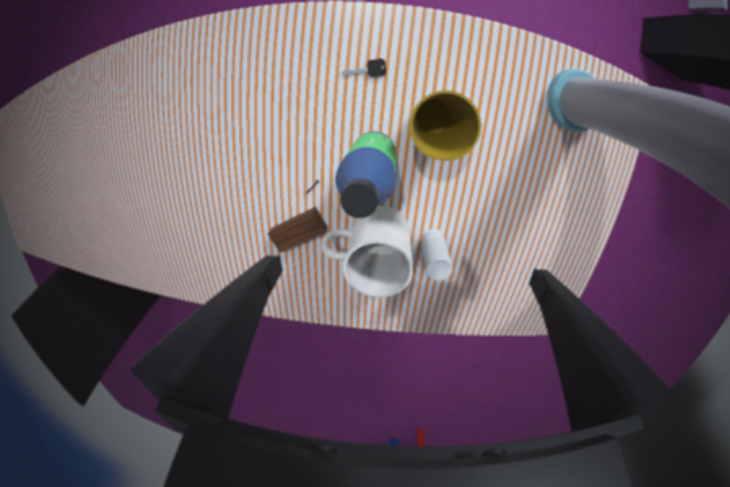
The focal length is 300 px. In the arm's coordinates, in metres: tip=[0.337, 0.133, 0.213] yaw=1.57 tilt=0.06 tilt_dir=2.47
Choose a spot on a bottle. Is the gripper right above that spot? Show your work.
Bottle: pixel (367, 169)
Where the gripper would land: (399, 140)
Offset right in the picture ≈ -0.030 m
Offset up in the picture ≈ 0.000 m
Picture right, in the arm's axes = (cos(yaw), sin(yaw)) = (cos(1.57), sin(1.57)) = (0.001, 1.000)
Picture up, in the arm's axes = (-sin(yaw), cos(yaw)) = (-1.000, 0.001)
Move = offset right × picture right + offset up × picture up = -0.030 × (0.001, 1.000) + 0.000 × (-1.000, 0.001) = (0.000, -0.030) m
Target = tip + move = (0.337, 0.133) + (0.000, -0.030) = (0.337, 0.103) m
Distance to move = √(0.000² + (-0.030)²) = 0.030 m
Lined up (within 0.02 m)? 0.030 ≥ 0.02, so no
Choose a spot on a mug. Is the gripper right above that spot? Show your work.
Mug: pixel (376, 260)
Where the gripper would land: (399, 140)
Offset right in the picture ≈ -0.027 m
Offset up in the picture ≈ -0.174 m
Picture right, in the arm's axes = (cos(yaw), sin(yaw)) = (cos(1.57), sin(1.57)) = (0.001, 1.000)
Picture up, in the arm's axes = (-sin(yaw), cos(yaw)) = (-1.000, 0.001)
Move = offset right × picture right + offset up × picture up = -0.027 × (0.001, 1.000) + (-0.174) × (-1.000, 0.001) = (0.174, -0.027) m
Target = tip + move = (0.337, 0.133) + (0.174, -0.027) = (0.511, 0.106) m
Distance to move = √(0.174² + (-0.027)²) = 0.176 m
Lined up (within 0.02 m)? 0.176 ≥ 0.02, so no
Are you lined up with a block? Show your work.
Block: pixel (298, 230)
Where the gripper would land: (399, 140)
Offset right in the picture ≈ -0.143 m
Offset up in the picture ≈ -0.129 m
Picture right, in the arm's axes = (cos(yaw), sin(yaw)) = (cos(1.57), sin(1.57)) = (0.001, 1.000)
Picture up, in the arm's axes = (-sin(yaw), cos(yaw)) = (-1.000, 0.001)
Move = offset right × picture right + offset up × picture up = -0.143 × (0.001, 1.000) + (-0.129) × (-1.000, 0.001) = (0.129, -0.143) m
Target = tip + move = (0.337, 0.133) + (0.129, -0.143) = (0.466, -0.010) m
Distance to move = √(0.129² + (-0.143)²) = 0.193 m
Lined up (within 0.02 m)? 0.193 ≥ 0.02, so no
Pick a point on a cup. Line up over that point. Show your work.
Cup: pixel (445, 125)
Where the gripper would land: (399, 140)
Offset right in the picture ≈ 0.058 m
Offset up in the picture ≈ 0.025 m
Picture right, in the arm's axes = (cos(yaw), sin(yaw)) = (cos(1.57), sin(1.57)) = (0.001, 1.000)
Picture up, in the arm's axes = (-sin(yaw), cos(yaw)) = (-1.000, 0.001)
Move = offset right × picture right + offset up × picture up = 0.058 × (0.001, 1.000) + 0.025 × (-1.000, 0.001) = (-0.025, 0.058) m
Target = tip + move = (0.337, 0.133) + (-0.025, 0.058) = (0.312, 0.191) m
Distance to move = √((-0.025)² + 0.058²) = 0.063 m
Already lined up (within 0.02 m)? 0.063 ≥ 0.02, so no
